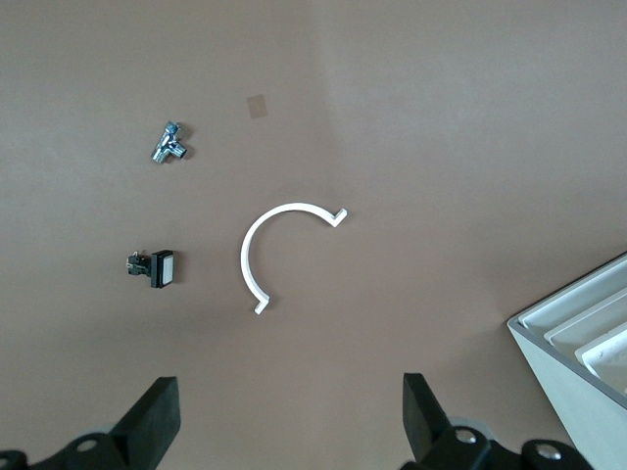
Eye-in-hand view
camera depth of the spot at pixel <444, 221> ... 22.2 in
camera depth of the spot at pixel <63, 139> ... 20.8 in
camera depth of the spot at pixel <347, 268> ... 22.5 in
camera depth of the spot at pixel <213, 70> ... 20.4 in
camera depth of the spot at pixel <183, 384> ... 23.5 in
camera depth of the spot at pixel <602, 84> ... 21.0 in
